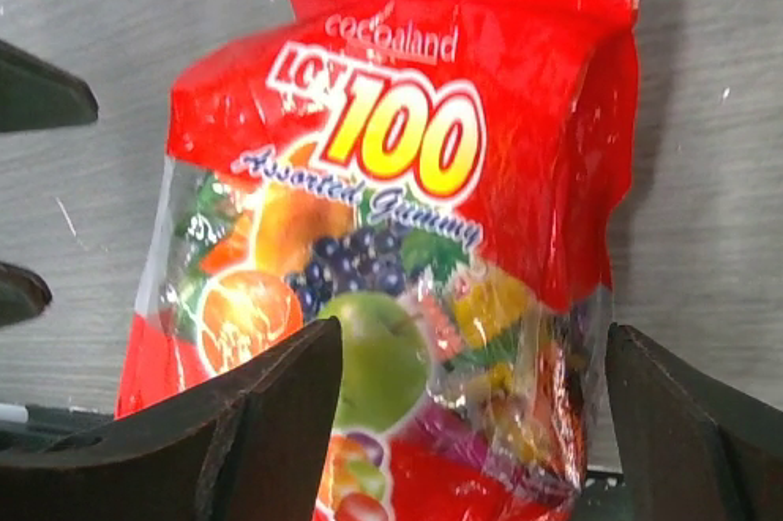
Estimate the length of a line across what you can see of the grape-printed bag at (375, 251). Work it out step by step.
True size ~ 13.4 cm
Edges: (159, 213), (608, 292)
Size in pixels = sqrt((608 - 159)**2 + (292 - 213)**2) = 456 px
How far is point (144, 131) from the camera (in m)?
0.282
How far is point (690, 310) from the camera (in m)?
0.173
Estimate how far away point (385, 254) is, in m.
0.161
